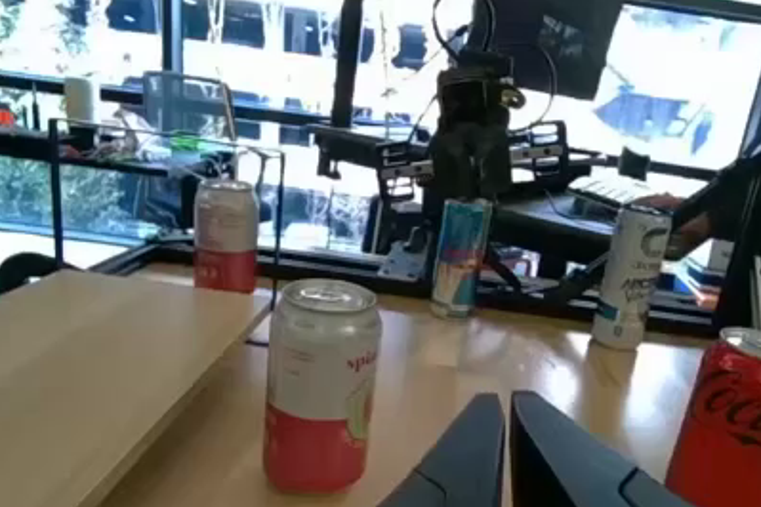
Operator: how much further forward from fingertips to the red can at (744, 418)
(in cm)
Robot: It's 22.7 centimeters.
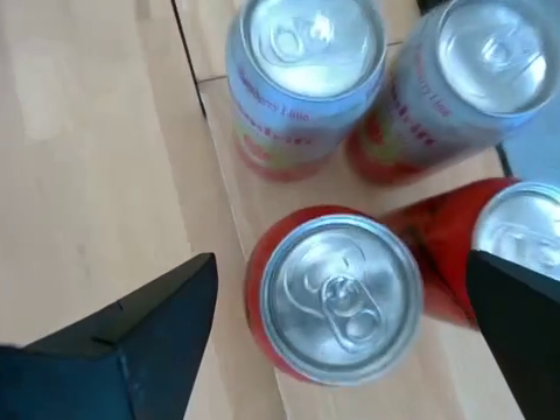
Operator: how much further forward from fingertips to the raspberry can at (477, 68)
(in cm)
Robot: It's 5.9 centimeters.
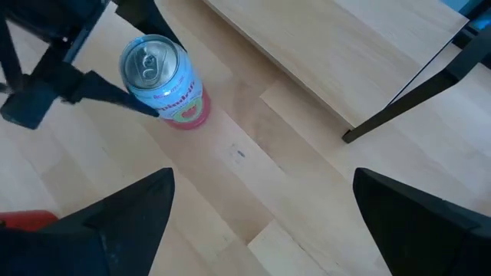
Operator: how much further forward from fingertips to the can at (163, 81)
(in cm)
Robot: It's 12.6 centimeters.
